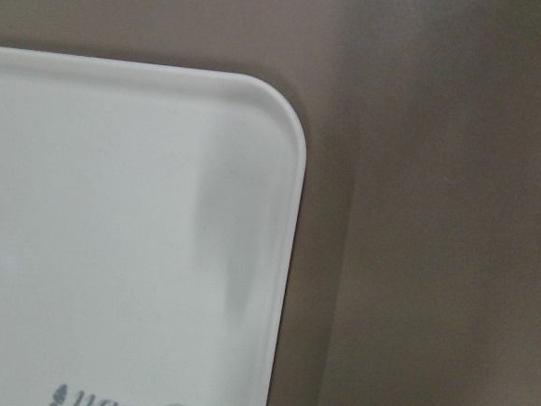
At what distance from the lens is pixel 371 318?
191 millimetres

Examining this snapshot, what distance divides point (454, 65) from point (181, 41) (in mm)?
125

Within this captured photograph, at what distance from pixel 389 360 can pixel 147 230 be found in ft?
0.424

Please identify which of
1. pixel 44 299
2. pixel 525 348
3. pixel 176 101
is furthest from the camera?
pixel 44 299

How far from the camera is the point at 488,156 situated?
0.175m

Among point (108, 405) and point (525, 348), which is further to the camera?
point (108, 405)

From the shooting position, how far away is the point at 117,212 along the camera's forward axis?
0.220 metres

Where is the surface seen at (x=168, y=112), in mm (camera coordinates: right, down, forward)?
(-50, -44, 210)

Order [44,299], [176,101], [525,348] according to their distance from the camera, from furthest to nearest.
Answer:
[44,299], [176,101], [525,348]

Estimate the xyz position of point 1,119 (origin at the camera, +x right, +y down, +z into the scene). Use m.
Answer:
(-0.148, -0.046, 0.236)

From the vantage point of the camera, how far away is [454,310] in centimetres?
18.2

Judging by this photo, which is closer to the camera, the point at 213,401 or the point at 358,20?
the point at 358,20

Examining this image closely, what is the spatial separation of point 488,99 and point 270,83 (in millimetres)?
92

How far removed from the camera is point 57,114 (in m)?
0.227

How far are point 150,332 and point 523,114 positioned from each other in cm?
19.7

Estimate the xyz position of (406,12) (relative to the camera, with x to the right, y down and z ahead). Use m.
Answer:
(0.057, -0.081, 0.181)

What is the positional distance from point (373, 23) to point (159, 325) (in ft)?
0.571

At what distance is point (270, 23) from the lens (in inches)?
7.70

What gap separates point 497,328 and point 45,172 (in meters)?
0.231

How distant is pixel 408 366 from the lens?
188mm

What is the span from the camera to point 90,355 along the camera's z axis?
0.228m

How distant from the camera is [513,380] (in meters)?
0.177
